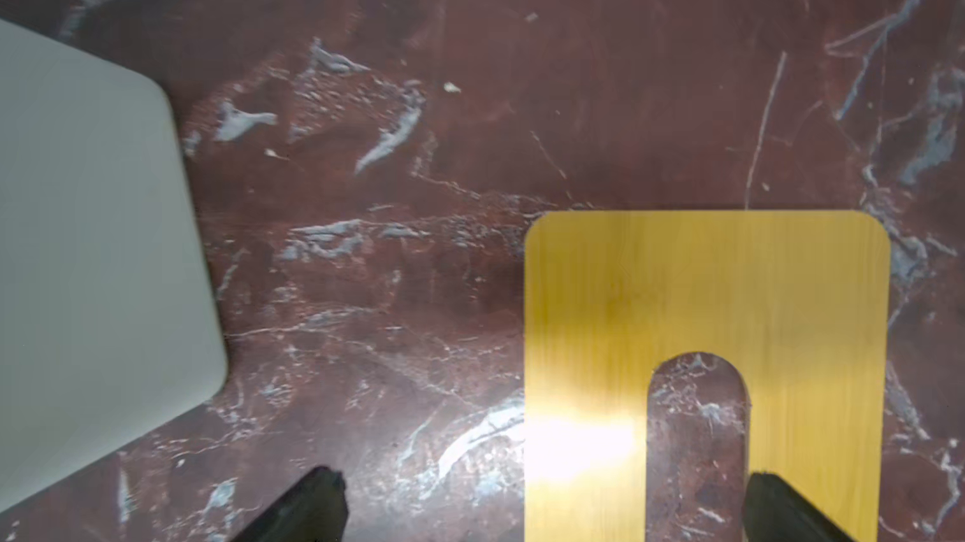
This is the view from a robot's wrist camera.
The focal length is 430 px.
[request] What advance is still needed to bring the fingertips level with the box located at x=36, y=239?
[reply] 0.05 metres
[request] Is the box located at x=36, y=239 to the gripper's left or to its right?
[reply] Left
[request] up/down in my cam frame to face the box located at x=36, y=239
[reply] Up
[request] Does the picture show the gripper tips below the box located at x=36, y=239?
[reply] Yes
